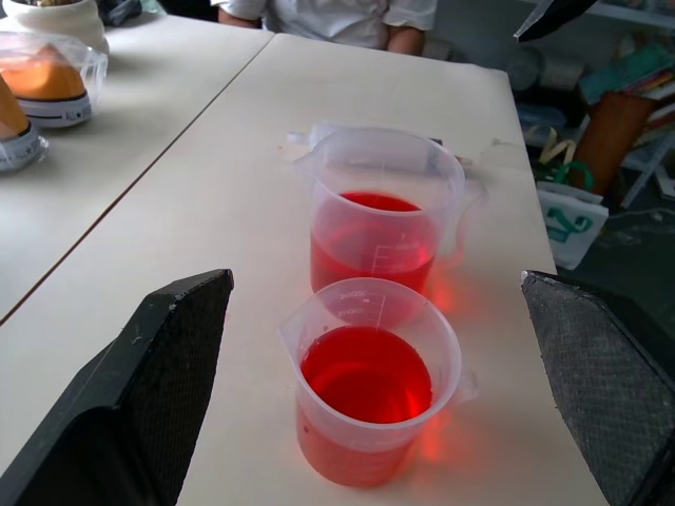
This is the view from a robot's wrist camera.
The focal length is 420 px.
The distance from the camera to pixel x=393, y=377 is two hundred four millimetres.
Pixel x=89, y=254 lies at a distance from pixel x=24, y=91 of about two hundred five millimetres.
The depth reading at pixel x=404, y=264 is two hundred thirty-nine millimetres.
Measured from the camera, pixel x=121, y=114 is four hundred forty-six millimetres away.
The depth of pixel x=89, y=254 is two hundred ninety-six millimetres.
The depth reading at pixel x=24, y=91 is three hundred seventy-nine millimetres.
